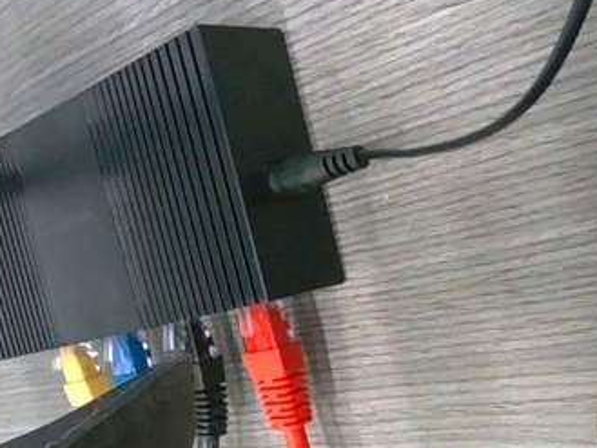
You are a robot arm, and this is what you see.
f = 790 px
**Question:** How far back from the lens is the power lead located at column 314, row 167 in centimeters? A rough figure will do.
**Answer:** 18 cm or so.

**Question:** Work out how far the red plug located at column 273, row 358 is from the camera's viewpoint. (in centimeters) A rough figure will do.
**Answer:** Roughly 20 cm.

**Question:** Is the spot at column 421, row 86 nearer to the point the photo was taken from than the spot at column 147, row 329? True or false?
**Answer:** True

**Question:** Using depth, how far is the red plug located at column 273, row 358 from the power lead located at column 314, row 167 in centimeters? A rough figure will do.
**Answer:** Best guess: 5 cm.

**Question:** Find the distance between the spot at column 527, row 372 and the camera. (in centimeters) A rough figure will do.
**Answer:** Around 17 cm.

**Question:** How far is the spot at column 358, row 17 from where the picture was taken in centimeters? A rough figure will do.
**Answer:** Roughly 19 cm from the viewpoint.

